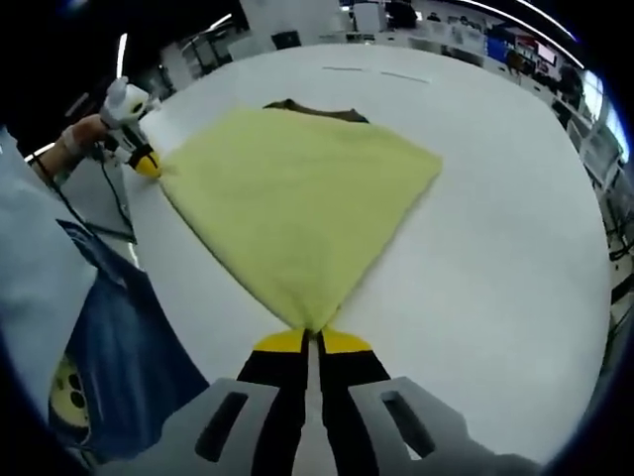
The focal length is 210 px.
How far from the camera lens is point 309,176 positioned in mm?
188

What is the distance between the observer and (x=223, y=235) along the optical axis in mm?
176

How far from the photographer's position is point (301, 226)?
0.525ft

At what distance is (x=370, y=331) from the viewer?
11.4 centimetres

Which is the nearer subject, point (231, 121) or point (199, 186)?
point (199, 186)

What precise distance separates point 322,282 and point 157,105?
1661 millimetres

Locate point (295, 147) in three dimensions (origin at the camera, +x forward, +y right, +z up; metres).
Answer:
(0.220, -0.020, 0.102)

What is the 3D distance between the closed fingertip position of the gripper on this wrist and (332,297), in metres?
0.018

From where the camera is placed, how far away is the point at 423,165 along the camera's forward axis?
17.2cm

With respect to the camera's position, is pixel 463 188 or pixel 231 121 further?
pixel 231 121

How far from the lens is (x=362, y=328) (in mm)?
116

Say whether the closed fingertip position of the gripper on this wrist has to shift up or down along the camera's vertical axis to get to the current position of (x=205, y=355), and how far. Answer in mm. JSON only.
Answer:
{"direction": "down", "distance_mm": 31}

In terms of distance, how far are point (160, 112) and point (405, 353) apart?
1.409 m

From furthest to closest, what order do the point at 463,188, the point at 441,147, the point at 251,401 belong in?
the point at 441,147 > the point at 463,188 > the point at 251,401

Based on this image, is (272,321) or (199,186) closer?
(272,321)

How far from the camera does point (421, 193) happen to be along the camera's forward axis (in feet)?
0.525

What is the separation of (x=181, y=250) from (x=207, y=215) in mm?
45

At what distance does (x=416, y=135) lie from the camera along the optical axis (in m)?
0.203

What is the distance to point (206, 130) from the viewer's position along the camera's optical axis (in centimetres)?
32.7

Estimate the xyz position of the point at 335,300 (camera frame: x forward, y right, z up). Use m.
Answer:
(0.127, 0.014, -0.039)

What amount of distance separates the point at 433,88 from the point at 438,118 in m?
0.155

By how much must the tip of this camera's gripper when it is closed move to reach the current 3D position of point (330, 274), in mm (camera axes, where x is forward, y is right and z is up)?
(9, 0, 32)

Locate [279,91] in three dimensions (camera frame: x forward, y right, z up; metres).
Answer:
(0.367, -0.072, 0.314)

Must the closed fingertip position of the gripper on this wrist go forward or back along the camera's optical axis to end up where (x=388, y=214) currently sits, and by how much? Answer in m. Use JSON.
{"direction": "forward", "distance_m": 0.024}

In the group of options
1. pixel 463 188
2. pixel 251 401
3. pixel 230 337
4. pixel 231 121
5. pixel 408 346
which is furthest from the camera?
pixel 231 121

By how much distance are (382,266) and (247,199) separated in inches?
5.32

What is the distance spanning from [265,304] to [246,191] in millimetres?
115
